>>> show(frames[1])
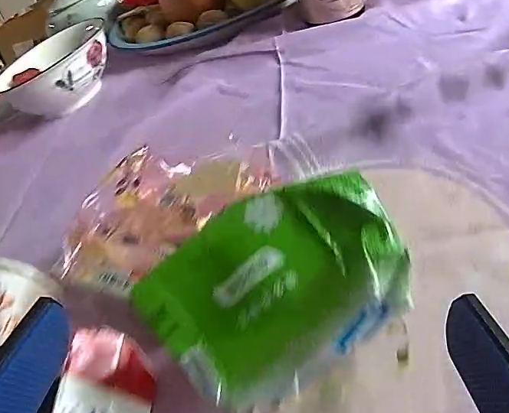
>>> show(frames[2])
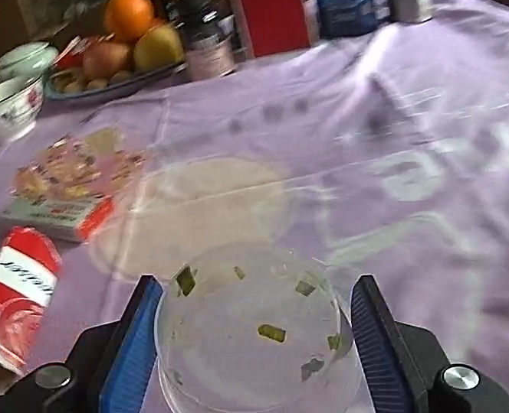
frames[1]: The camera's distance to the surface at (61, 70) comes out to 439 mm.
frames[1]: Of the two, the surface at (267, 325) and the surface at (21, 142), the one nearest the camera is the surface at (267, 325).
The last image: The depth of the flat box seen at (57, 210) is 359 mm.
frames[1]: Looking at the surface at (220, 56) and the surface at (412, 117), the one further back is the surface at (220, 56).
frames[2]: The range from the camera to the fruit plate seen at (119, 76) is 638 mm.
